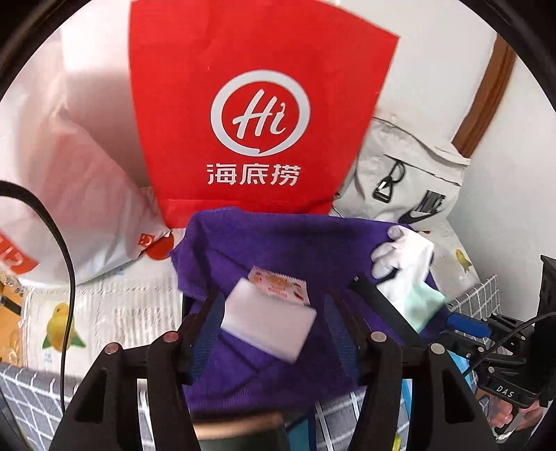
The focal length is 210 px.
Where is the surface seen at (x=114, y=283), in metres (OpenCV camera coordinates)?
(-0.193, 0.051, 0.201)

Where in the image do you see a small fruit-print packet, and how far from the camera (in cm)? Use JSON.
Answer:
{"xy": [281, 284], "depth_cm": 21.7}

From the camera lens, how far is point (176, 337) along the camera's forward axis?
7.2 cm

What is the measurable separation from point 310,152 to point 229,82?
106 mm

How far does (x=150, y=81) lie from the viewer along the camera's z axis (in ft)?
0.363

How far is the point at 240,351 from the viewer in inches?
7.36

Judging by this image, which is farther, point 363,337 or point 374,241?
point 374,241

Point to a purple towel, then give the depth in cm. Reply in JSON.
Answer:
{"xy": [278, 243], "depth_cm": 26.8}

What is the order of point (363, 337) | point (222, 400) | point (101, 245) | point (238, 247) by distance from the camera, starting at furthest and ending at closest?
point (238, 247) → point (101, 245) → point (222, 400) → point (363, 337)

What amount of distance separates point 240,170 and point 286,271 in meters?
0.127

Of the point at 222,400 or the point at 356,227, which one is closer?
the point at 222,400

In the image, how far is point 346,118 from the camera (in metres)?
0.172

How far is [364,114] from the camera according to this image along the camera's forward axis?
0.169 metres

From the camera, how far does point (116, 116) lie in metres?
0.203

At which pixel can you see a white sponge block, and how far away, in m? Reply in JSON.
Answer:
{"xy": [271, 322], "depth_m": 0.178}

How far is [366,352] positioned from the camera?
0.224ft

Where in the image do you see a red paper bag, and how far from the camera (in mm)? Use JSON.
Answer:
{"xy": [263, 115], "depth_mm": 159}

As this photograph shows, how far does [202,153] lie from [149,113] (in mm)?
65

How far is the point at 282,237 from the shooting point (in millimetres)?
268

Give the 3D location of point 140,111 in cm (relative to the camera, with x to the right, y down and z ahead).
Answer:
(-11.4, -11.0, 13.0)

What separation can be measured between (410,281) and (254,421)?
0.778ft

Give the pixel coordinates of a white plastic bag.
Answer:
(70, 173)
